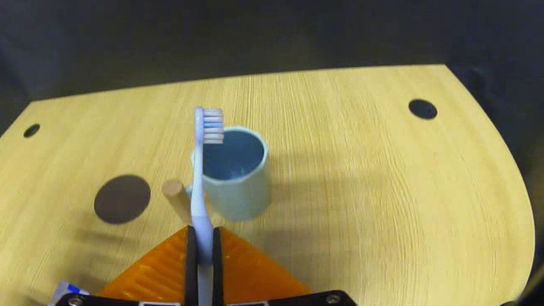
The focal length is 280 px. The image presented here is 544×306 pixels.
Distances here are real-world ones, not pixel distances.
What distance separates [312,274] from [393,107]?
0.31 m

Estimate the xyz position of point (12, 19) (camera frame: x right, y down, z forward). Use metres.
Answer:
(-0.538, -0.336, 0.329)

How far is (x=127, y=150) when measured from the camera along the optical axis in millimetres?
403

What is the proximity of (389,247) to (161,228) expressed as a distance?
10.55 inches

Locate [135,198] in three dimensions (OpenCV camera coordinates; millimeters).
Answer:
(-181, 73, 337)

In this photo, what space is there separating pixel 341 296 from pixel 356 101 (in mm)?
405

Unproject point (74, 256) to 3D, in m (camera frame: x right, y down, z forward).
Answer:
(-0.241, 0.163, 0.267)

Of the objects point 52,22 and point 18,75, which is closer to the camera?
point 52,22

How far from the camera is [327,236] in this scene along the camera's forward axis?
289mm

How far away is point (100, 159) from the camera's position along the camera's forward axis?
39.0 centimetres

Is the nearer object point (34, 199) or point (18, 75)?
point (34, 199)

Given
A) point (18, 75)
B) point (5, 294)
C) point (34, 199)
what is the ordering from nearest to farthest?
point (5, 294) → point (34, 199) → point (18, 75)

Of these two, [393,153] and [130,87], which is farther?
[130,87]

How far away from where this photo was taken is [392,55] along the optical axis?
1.559 ft

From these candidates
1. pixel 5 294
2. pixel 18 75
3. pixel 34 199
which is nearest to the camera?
pixel 5 294

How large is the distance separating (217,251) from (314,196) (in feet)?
0.73

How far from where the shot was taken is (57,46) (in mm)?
411

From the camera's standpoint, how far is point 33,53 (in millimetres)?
413

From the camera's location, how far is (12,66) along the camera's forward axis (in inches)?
17.55

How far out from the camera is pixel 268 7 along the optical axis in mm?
391

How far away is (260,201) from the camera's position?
293 millimetres

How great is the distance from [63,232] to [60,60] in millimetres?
436

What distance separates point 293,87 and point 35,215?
0.51m
